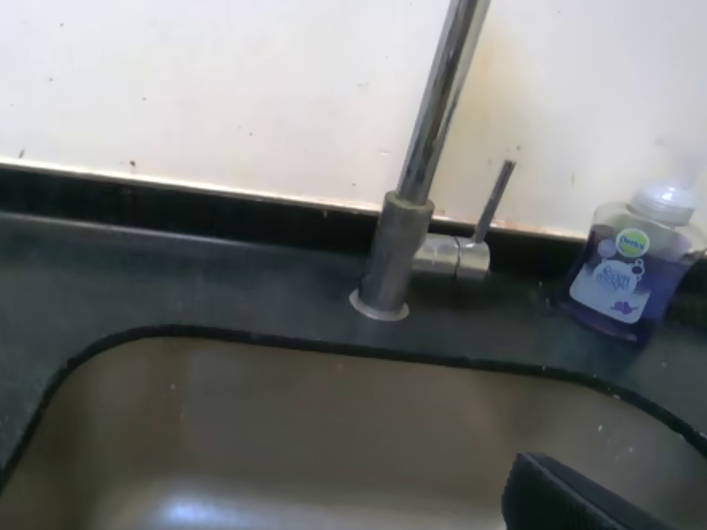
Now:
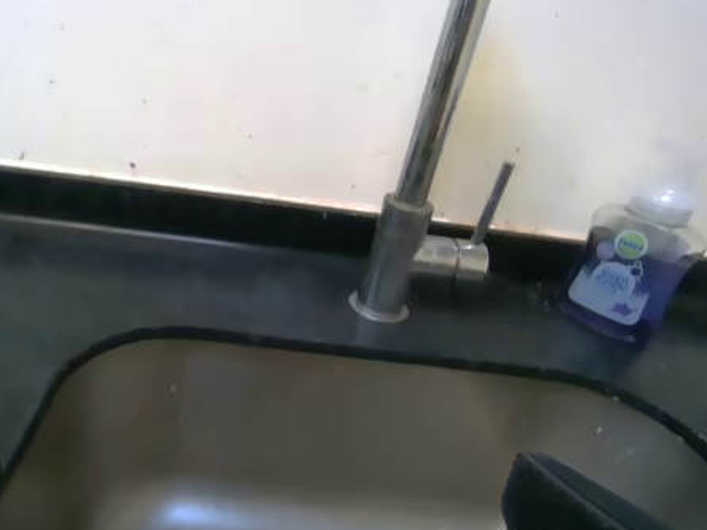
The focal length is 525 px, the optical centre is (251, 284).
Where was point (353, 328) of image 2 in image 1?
[354, 326]
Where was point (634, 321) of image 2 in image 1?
[635, 319]
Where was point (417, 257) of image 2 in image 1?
[418, 256]
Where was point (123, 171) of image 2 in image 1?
[123, 169]
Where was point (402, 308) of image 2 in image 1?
[403, 307]
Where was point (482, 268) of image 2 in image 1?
[483, 267]
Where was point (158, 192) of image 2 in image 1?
[158, 190]
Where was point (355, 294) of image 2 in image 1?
[355, 292]
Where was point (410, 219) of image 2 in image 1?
[411, 217]
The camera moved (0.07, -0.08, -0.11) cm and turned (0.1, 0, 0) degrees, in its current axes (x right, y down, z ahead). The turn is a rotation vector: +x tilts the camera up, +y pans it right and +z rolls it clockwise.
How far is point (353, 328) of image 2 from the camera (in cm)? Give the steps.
Match in image 1: (354, 326)
Lens distortion: small
Corrected for the turn = (354, 326) rotated by (-0.1, 0, 0) degrees = (354, 327)
Shift in x = 354 - 353 = 1 px, too small to triangulate
Depth ≈ 39.0 cm
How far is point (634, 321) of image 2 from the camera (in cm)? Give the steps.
Match in image 1: (635, 319)
Lens distortion: small
Corrected for the turn = (635, 319) rotated by (-0.1, 0, 0) degrees = (635, 320)
Shift in x = 635 - 634 = 1 px, too small to triangulate
Depth ≈ 42.1 cm
